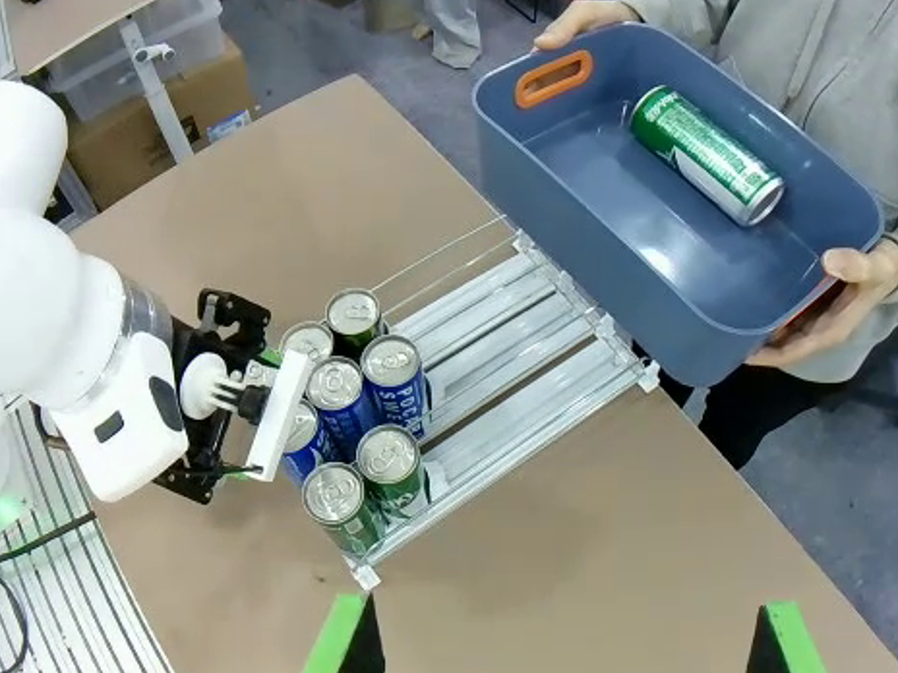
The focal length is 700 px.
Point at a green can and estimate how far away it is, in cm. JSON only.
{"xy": [389, 457], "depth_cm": 55.6}
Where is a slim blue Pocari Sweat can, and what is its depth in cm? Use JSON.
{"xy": [308, 447], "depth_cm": 56.5}
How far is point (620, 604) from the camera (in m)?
0.66
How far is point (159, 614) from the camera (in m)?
0.61
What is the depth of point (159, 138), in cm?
170.1
